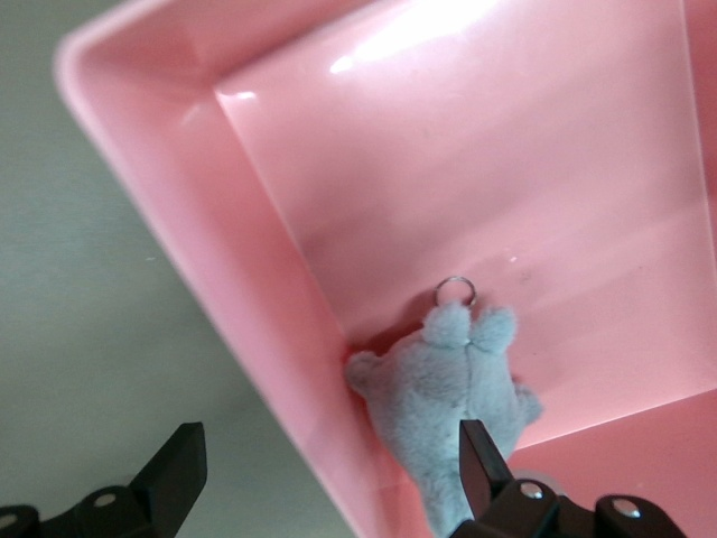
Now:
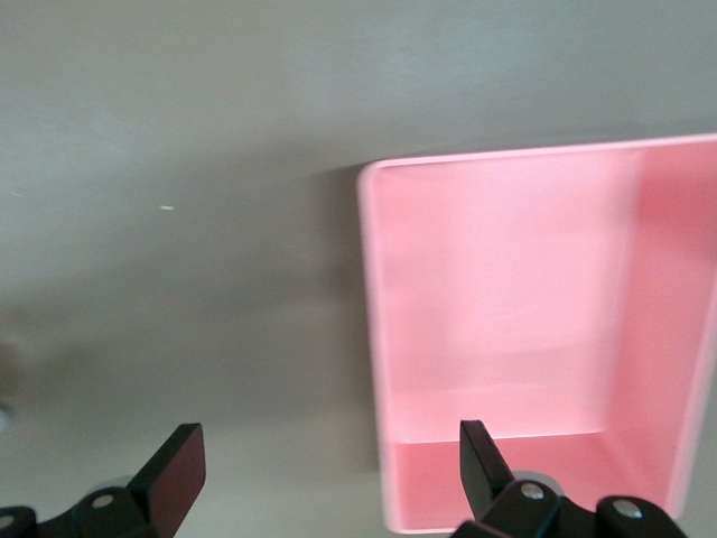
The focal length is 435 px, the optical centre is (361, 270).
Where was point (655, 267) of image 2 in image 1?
out of view
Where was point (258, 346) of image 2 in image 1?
[184, 408]
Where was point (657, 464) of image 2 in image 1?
out of view
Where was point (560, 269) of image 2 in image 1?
[587, 150]
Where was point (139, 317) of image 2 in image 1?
[20, 416]
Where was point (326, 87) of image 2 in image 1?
out of view
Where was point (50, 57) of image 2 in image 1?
out of view
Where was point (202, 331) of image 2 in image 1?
[104, 409]
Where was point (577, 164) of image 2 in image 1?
out of view
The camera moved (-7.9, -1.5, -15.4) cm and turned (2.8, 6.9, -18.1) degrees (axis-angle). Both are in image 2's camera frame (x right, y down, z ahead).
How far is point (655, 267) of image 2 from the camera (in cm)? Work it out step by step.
Match in image 1: out of view, so can't triangulate
Estimated depth: about 34.4 cm
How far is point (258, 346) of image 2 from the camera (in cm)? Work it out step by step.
Match in image 1: (184, 408)
Lens distortion: small
With the camera's turn undone = (184, 408) rotated by (-2.8, -6.9, 18.1) degrees = (76, 365)
Shift in x = 76 - 258 = -182 px
Pixels from centre = 76 - 361 = -285 px
Depth = (focal length * move right - pixels from centre * move ahead) / shift = (435 * (-7.9) - (-285) * (-15.4)) / (-182) = (-3436.5 - 4389) / (-182) = -7825.5 / (-182) = 43.0 cm
